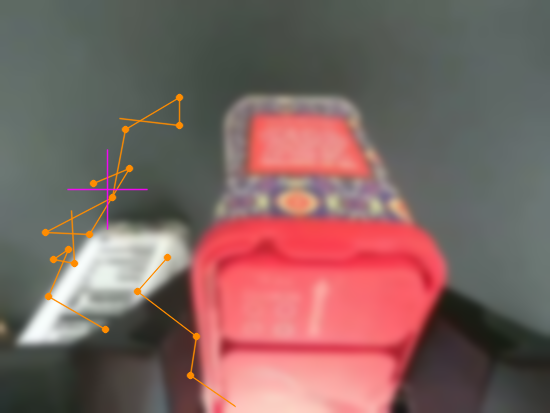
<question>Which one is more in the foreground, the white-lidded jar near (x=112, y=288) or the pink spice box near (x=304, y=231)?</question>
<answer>pink spice box</answer>
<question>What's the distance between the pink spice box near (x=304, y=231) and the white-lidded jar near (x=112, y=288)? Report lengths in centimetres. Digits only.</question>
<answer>8.9</answer>
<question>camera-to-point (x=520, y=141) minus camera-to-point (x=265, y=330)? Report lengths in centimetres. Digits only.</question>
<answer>6.3</answer>
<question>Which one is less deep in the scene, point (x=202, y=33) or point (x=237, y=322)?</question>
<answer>point (x=237, y=322)</answer>
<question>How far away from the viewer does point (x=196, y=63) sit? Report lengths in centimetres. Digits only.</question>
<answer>12.3</answer>
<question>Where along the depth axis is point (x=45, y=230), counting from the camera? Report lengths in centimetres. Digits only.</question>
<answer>16.5</answer>
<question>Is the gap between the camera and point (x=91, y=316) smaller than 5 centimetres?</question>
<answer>no</answer>
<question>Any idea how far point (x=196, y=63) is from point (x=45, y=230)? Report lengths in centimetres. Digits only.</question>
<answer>10.5</answer>
